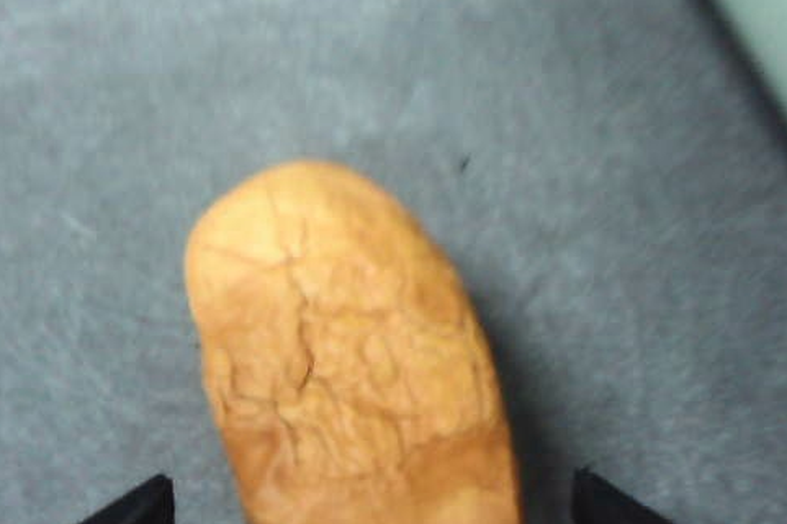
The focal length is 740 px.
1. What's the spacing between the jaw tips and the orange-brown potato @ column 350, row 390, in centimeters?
1.9
